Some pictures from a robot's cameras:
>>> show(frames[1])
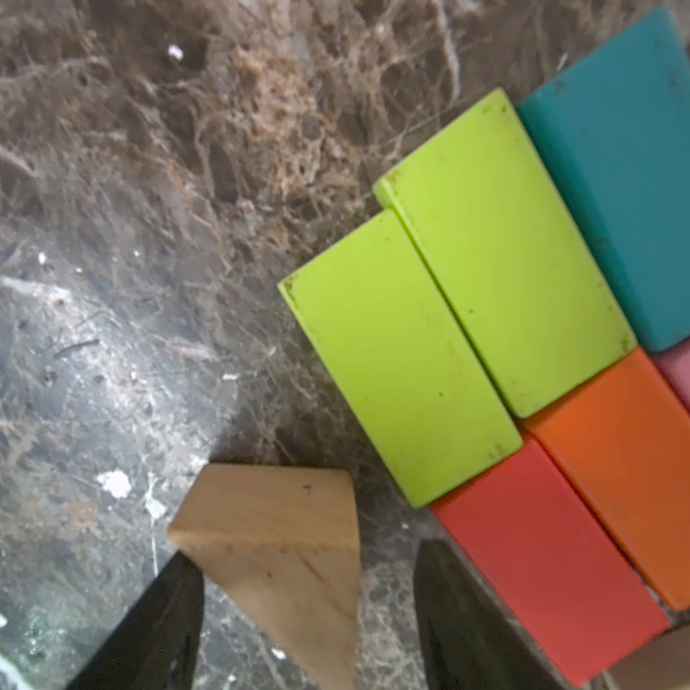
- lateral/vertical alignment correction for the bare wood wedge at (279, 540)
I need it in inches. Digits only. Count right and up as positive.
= (-0.3, 0.5)
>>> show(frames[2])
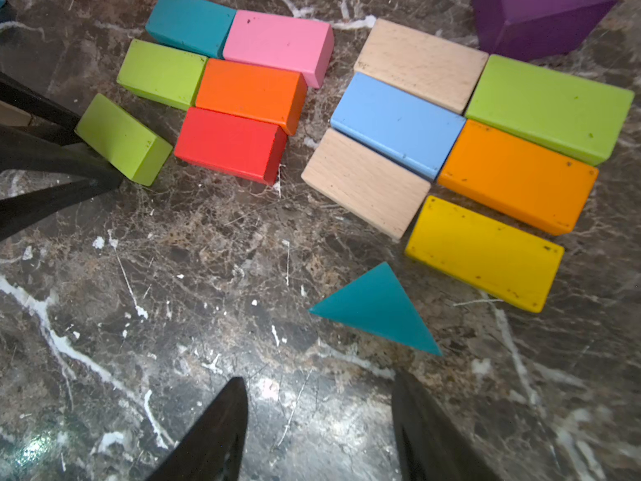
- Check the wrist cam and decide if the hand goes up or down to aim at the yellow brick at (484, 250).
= up
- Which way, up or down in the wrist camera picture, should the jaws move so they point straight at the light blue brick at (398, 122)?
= up
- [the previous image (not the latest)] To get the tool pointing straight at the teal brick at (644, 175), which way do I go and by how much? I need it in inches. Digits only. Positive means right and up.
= (2.7, 3.0)
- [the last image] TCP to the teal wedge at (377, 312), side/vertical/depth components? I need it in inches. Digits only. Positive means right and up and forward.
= (0.9, 0.3, 1.0)
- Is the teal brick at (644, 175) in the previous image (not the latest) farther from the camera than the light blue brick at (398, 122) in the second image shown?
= No
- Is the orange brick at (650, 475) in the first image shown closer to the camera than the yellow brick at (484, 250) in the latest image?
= Yes
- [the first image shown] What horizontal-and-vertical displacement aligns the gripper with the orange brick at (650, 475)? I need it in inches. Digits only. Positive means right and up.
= (3.1, 0.7)
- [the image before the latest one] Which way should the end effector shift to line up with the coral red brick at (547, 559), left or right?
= right
